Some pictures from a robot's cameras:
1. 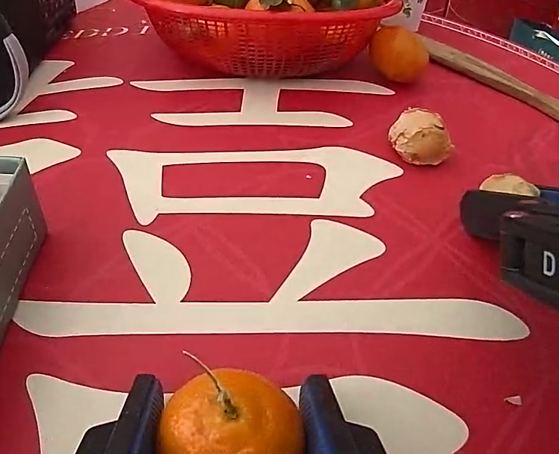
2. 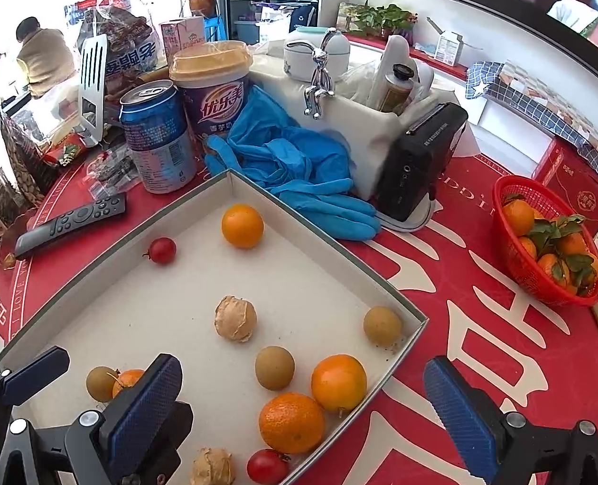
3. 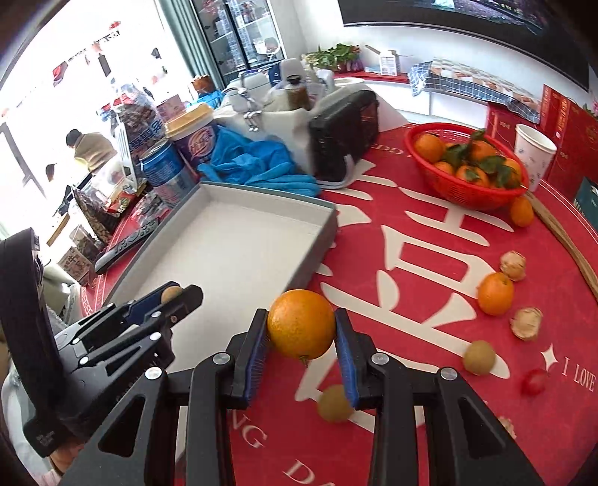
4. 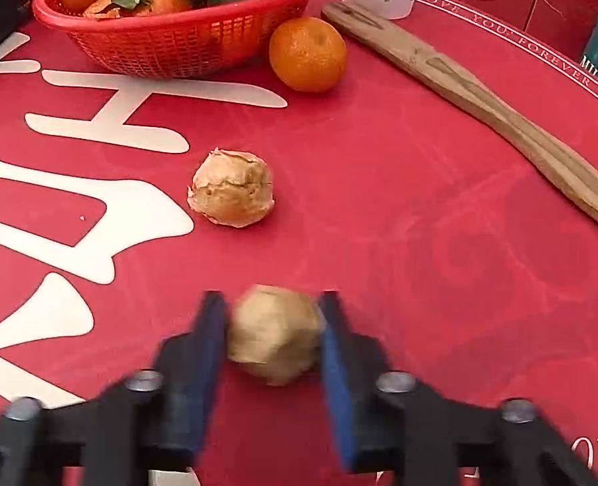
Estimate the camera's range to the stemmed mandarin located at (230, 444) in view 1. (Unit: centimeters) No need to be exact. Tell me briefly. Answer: That's 9 centimetres.
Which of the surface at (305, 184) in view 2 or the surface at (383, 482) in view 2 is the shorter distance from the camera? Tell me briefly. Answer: The surface at (383, 482) in view 2 is the nearer one.
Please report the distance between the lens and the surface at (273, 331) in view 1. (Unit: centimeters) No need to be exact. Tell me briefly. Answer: I'd estimate 14 centimetres.
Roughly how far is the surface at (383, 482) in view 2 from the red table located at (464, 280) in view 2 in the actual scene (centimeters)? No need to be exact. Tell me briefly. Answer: approx 18 centimetres
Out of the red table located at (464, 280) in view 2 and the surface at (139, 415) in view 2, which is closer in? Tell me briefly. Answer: the surface at (139, 415) in view 2
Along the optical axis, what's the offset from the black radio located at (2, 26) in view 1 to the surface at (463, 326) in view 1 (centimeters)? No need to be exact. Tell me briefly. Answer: Looks like -4 centimetres.
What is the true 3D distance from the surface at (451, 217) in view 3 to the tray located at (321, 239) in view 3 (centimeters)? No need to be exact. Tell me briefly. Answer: I get 15 centimetres.
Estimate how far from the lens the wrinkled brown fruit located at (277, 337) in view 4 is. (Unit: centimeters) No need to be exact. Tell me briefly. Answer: That's 11 centimetres.
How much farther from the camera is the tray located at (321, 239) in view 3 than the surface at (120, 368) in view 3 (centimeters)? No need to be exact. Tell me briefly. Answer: Approximately 12 centimetres.
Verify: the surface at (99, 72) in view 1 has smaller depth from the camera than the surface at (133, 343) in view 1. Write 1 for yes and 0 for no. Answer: 0
